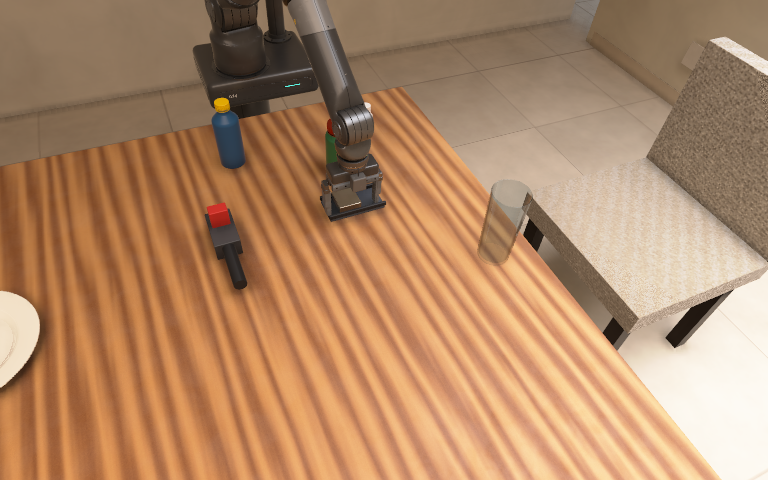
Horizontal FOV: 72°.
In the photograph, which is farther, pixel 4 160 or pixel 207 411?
pixel 4 160

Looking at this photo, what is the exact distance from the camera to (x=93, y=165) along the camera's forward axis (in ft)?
4.373

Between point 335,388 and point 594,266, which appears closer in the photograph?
point 335,388

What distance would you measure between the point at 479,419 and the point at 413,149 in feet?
2.508

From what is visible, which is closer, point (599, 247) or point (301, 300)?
point (301, 300)

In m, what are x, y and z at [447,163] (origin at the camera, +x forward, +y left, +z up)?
(1.412, -0.170, 0.205)

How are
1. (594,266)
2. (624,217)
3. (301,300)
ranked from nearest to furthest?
1. (301,300)
2. (594,266)
3. (624,217)

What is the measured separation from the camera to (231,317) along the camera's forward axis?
1.056 metres

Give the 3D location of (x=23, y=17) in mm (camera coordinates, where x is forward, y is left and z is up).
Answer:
(2400, 1641, 1013)

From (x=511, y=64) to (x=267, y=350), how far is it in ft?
9.249

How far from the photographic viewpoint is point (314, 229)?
1227mm

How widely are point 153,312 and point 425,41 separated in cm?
283.0

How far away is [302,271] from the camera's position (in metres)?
1.143

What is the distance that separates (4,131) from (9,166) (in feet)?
5.339

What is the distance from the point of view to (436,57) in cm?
329.9

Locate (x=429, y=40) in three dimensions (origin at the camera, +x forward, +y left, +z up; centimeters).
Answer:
(339.7, -29.3, 128.6)

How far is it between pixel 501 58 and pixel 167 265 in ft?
9.132

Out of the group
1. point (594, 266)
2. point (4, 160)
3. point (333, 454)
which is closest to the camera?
point (333, 454)

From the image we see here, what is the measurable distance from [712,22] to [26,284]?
10.420ft

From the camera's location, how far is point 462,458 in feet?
2.933

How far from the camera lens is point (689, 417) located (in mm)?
1787

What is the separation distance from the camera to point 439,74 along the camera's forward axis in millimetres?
3167

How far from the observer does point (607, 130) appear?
9.430 feet
